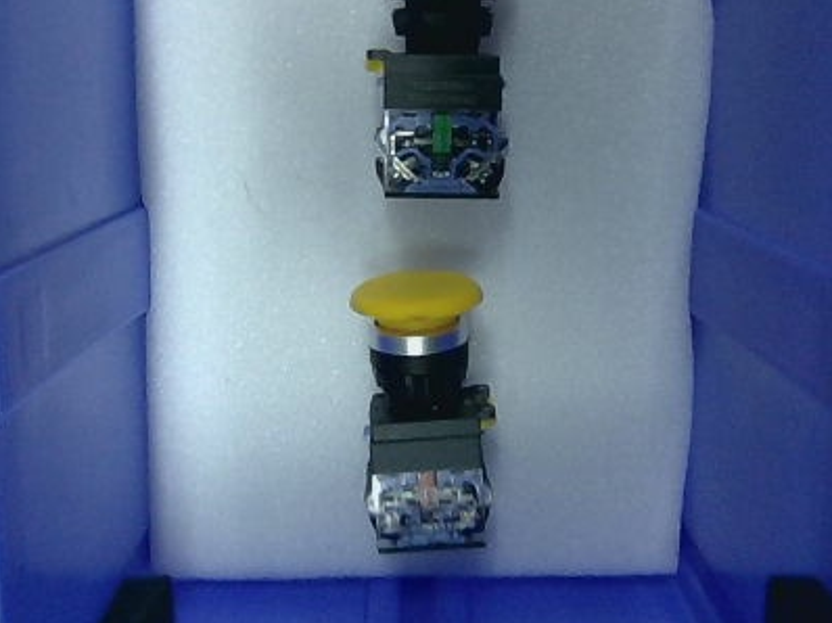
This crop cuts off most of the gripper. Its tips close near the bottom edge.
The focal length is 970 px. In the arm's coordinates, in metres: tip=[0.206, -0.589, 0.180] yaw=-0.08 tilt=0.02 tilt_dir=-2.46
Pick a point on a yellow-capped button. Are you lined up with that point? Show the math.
Yellow-capped button: pixel (423, 302)
Spot straight below the gripper: (453, 392)
Gap right in the image ≈ -0.008 m
Gap up in the image ≈ 0.027 m
Image right, in the arm's axes = (cos(yaw), sin(yaw)) = (cos(-0.08), sin(-0.08)) = (0.997, -0.080)
Image up, in the arm's axes = (-sin(yaw), cos(yaw)) = (0.080, 0.997)
Move = gap right × image right + gap up × image up = -0.008 × (0.997, -0.080) + 0.027 × (0.080, 0.997) = (-0.006, 0.028) m
Goal = tip + move = (0.206, -0.589) + (-0.006, 0.028) = (0.200, -0.561) m
Distance to move = √((-0.006)² + 0.028²) = 0.029 m
Lined up (within 0.02 m)? 0.029 ≥ 0.02, so no
